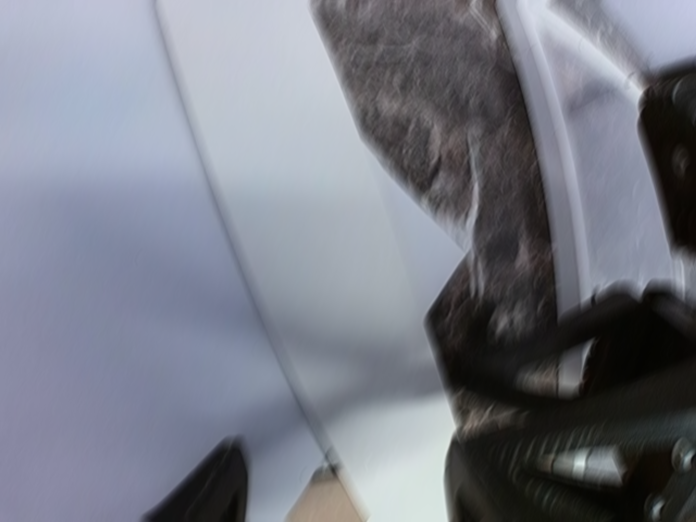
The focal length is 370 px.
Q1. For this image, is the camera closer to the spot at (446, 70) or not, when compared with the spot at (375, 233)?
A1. No.

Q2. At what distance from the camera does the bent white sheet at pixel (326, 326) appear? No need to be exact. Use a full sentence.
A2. The bent white sheet at pixel (326, 326) appears at a camera distance of 11 cm.

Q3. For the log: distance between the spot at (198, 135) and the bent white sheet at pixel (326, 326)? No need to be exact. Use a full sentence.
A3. Going straight from the spot at (198, 135) to the bent white sheet at pixel (326, 326) covers 7 cm.

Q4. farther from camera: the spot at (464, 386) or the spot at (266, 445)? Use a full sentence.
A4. In this photo, of the spot at (464, 386) and the spot at (266, 445), the more distant one is the spot at (464, 386).

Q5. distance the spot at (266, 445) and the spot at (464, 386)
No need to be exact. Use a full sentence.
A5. The straight-line distance between the spot at (266, 445) and the spot at (464, 386) is 8 cm.

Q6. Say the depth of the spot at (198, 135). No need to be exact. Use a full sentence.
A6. Judging by eye, the spot at (198, 135) is 10 cm from the camera.

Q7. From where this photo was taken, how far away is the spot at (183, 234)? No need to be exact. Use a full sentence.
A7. In camera coordinates, the spot at (183, 234) has a depth of 9 cm.

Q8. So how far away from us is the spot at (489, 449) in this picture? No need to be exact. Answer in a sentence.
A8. The distance between the camera and the spot at (489, 449) comes out to 9 cm.

